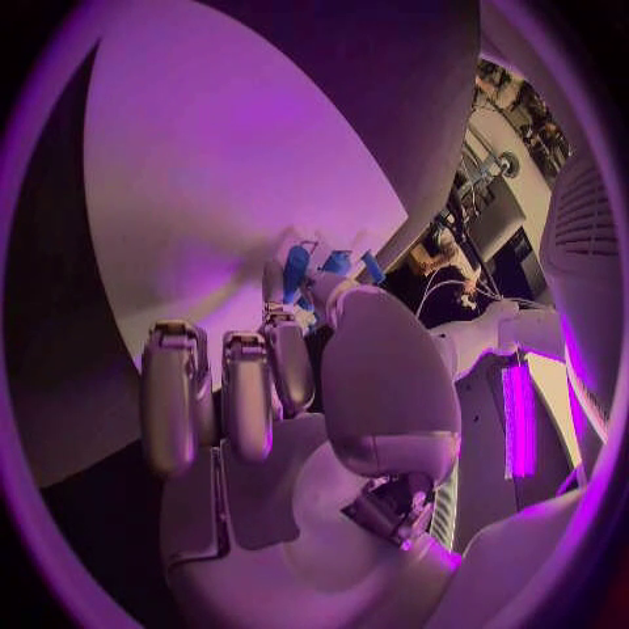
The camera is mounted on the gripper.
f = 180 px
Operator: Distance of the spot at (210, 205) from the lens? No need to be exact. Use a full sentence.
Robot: Along the camera's viewing axis, the spot at (210, 205) is 7 centimetres out.
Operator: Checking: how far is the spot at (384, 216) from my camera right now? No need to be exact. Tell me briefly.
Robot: The depth of the spot at (384, 216) is 20 centimetres.
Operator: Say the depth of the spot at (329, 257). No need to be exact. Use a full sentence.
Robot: The distance from the camera to the spot at (329, 257) is 14 centimetres.
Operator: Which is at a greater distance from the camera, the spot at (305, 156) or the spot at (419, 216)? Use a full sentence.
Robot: Measured from the camera, the farther of the spot at (305, 156) and the spot at (419, 216) is the spot at (419, 216).
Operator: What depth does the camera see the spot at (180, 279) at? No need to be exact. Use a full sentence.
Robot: Relative to the camera, the spot at (180, 279) sits at a depth of 8 centimetres.
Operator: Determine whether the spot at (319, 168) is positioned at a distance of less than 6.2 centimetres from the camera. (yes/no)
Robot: No
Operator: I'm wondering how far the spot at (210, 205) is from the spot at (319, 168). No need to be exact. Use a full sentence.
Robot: Taking depth into account, the spot at (319, 168) and the spot at (210, 205) are 6 centimetres apart.
